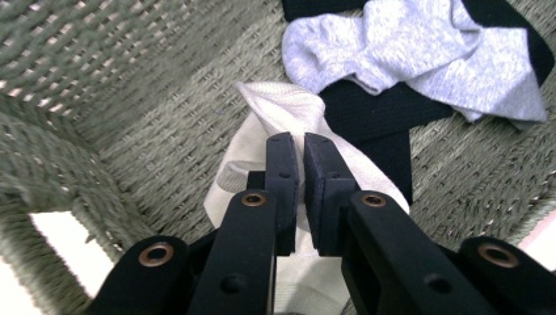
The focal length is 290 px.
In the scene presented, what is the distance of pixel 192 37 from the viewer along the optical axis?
0.232 meters

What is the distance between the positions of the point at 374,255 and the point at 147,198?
194mm

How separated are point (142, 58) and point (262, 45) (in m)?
0.097

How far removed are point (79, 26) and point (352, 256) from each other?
0.199 meters

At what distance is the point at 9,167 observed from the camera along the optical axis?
0.130 metres

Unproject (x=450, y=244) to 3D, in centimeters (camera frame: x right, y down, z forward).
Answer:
(12.3, 6.2, 20.1)

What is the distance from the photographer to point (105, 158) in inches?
8.60

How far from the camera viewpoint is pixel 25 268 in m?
0.101

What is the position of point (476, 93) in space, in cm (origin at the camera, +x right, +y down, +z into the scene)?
(13.7, -4.4, 19.6)

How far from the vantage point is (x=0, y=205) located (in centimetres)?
11.1

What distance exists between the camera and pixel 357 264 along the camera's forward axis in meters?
0.078

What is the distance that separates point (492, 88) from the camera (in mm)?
195

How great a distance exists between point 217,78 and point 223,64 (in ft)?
0.040

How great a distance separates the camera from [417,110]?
0.681 ft

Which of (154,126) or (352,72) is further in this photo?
(154,126)

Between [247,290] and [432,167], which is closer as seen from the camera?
[247,290]

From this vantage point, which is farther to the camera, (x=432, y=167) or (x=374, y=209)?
(x=432, y=167)
